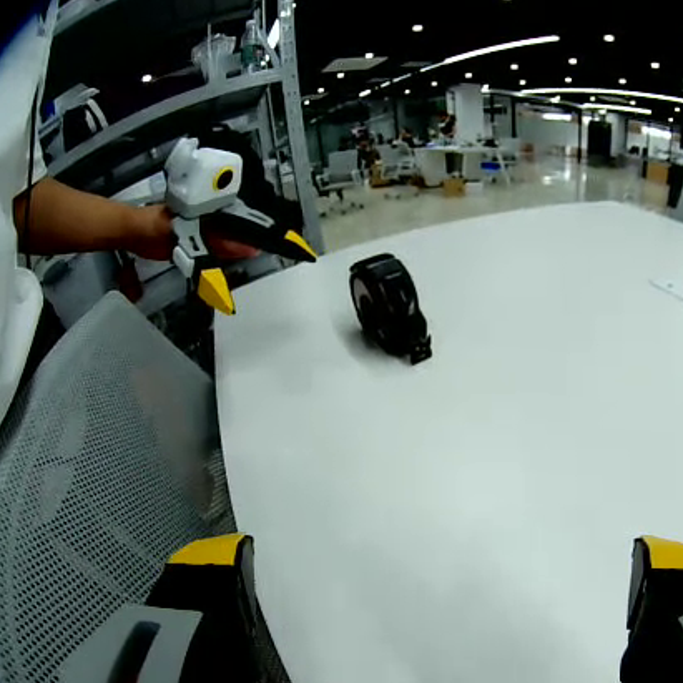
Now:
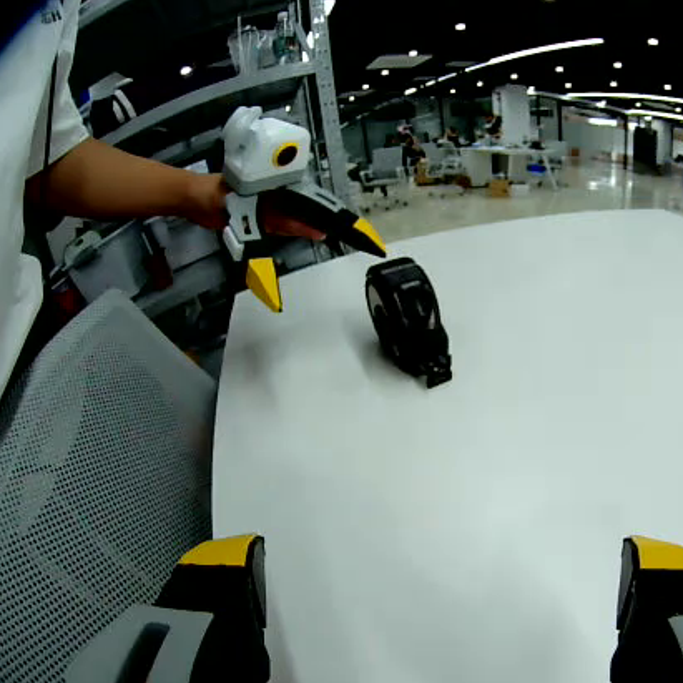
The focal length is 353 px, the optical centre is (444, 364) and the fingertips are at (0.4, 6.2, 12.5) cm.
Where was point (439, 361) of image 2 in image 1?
[420, 341]
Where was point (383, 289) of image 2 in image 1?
[369, 281]
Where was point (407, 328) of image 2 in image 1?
[392, 313]
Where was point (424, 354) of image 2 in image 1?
[407, 336]
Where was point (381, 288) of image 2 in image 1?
[367, 280]
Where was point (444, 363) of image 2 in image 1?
[424, 342]
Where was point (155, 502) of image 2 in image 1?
[167, 493]
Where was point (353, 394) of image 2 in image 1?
[340, 377]
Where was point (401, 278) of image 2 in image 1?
[384, 270]
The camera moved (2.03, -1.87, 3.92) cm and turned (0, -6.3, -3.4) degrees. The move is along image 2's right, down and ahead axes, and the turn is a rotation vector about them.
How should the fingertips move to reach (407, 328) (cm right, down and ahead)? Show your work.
Match in image 1: (392, 313)
Lens distortion: small
Corrected for the turn = (392, 313) rotated by (0, 6.3, 3.4) degrees = (434, 312)
Disparity in x = 434 - 407 = 27 px
Pixels from centre = 434 - 444 = -10 px
Depth = (focal length * move right - pixels from centre * move ahead) / disparity = (353 * 2.03 - (-10) * 3.92) / 27 = (716.59 - (-39.2)) / 27 = 755.79 / 27 = 28.0 cm
Right of the camera = (x - centre x) * depth / focal length = (407 - 444) * 28.0 / 353 = -2.9 cm
Down from the camera = (y - centre y) * depth / focal length = (328 - 364) * 28.0 / 353 = -2.9 cm
Offset = (right, down, depth) - fingertips = (-2.9, -2.9, 28.0) - (0.4, 6.2, 12.5) = (-3.3, -9.1, 15.5) cm
Would closing now pinch that exact spot? no
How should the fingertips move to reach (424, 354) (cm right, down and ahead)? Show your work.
Match in image 1: (407, 336)
Lens distortion: small
Corrected for the turn = (407, 336) rotated by (0, 6.3, 3.4) degrees = (448, 335)
Disparity in x = 448 - 424 = 24 px
Pixels from centre = 448 - 444 = 4 px
Depth = (focal length * move right - pixels from centre * move ahead) / disparity = (353 * 2.03 - 4 * 3.92) / 24 = (716.59 - 15.68) / 24 = 700.91 / 24 = 29.2 cm
Right of the camera = (x - centre x) * depth / focal length = (424 - 444) * 29.2 / 353 = -1.7 cm
Down from the camera = (y - centre y) * depth / focal length = (354 - 364) * 29.2 / 353 = -0.8 cm
Offset = (right, down, depth) - fingertips = (-1.7, -0.8, 29.2) - (0.4, 6.2, 12.5) = (-2.1, -7.0, 16.7) cm
Would closing now pinch that exact spot? no
